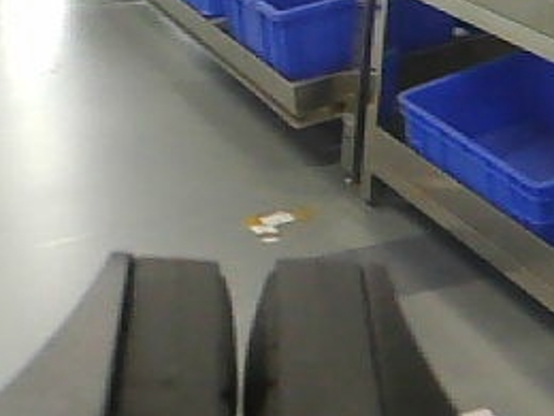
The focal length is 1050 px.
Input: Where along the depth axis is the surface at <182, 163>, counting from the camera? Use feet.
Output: 7.3 ft
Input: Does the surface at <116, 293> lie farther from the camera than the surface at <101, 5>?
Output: no
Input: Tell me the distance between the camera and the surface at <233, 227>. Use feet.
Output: 6.6 ft
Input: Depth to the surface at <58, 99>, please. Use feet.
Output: 8.2 ft
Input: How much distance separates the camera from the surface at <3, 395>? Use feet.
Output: 0.3 ft
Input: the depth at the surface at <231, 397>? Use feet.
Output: 0.3 ft
